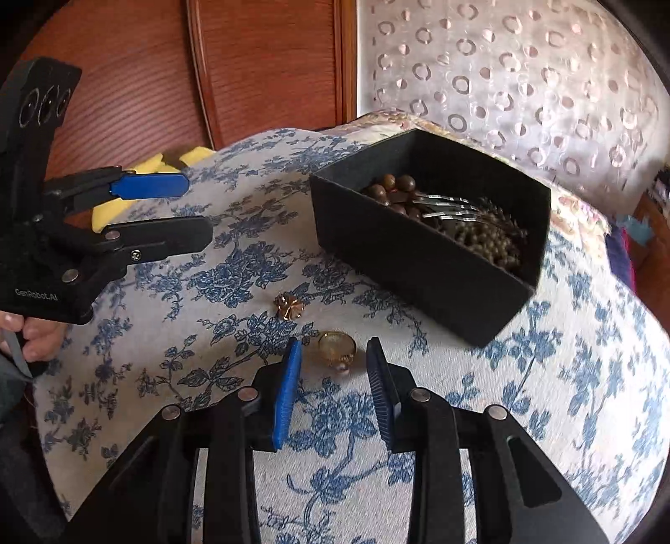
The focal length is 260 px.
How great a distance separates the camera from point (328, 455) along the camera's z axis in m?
0.10

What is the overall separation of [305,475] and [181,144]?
948 mm

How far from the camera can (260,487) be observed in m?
0.09

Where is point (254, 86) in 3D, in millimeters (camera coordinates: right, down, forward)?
(-294, -728, 722)

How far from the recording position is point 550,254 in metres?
0.17

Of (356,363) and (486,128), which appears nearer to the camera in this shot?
(356,363)

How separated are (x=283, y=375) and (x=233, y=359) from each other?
0.06 metres

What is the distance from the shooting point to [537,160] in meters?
1.28

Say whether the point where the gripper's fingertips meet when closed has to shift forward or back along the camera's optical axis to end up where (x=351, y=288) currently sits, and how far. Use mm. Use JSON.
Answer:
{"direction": "forward", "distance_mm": 29}

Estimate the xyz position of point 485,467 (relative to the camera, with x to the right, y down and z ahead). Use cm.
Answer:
(4.4, 5.3, 5.0)

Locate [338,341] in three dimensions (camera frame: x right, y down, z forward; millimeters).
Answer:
(2, 32, 135)

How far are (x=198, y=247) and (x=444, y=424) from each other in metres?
0.12

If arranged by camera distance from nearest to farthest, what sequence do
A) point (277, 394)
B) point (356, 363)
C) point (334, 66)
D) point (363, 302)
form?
point (277, 394) → point (356, 363) → point (363, 302) → point (334, 66)

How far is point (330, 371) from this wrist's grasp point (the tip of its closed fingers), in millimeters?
10

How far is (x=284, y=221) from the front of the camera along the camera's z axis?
7.94 inches

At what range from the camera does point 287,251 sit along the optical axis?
0.591 feet

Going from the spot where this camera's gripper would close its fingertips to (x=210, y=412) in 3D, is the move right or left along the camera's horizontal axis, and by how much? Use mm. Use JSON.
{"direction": "left", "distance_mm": 40}

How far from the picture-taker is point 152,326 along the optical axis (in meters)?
0.14

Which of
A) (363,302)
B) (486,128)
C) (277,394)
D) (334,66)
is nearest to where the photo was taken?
(277,394)

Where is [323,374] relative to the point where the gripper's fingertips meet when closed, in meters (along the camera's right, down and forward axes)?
(-0.006, 0.010, -0.005)

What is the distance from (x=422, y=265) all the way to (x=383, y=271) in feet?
0.10

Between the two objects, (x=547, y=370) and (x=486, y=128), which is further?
(x=486, y=128)

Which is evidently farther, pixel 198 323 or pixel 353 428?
pixel 198 323

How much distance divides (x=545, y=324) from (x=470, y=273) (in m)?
0.10

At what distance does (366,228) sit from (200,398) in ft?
0.42

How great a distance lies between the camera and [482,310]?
107mm

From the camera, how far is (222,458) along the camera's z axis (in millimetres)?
47
